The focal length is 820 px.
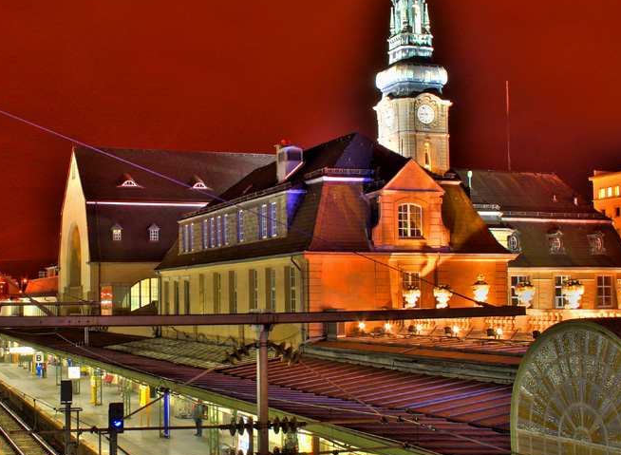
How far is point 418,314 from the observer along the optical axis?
1758 centimetres

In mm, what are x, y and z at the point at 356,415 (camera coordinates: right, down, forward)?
(1099, 4497, 19535)

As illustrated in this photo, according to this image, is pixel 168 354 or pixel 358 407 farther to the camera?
pixel 168 354

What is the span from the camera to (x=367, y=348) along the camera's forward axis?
30414 mm

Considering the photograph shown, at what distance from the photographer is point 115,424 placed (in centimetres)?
1704

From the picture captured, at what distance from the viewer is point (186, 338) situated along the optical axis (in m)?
52.0

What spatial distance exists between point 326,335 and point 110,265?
39483 mm

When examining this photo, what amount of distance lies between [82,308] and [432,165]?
34.7m

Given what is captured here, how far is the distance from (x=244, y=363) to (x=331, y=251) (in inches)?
269

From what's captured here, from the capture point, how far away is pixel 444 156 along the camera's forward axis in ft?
255

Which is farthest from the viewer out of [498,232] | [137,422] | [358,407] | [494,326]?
[498,232]

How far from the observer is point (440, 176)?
45.4 m

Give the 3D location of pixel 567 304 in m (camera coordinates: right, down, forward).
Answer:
(17.02, 5.10, 54.62)

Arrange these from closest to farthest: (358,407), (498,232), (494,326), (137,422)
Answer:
(358,407)
(494,326)
(137,422)
(498,232)

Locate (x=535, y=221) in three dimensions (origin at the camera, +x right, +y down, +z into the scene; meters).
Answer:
(16.35, -0.41, 59.97)

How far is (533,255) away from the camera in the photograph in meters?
58.2

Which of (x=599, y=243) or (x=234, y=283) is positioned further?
(x=599, y=243)

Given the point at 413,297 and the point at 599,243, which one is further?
the point at 599,243

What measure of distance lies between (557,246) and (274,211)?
25851mm

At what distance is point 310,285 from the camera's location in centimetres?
3685

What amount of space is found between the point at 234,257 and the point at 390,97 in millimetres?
38462

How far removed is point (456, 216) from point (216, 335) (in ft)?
51.0

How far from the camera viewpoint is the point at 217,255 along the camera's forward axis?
158ft
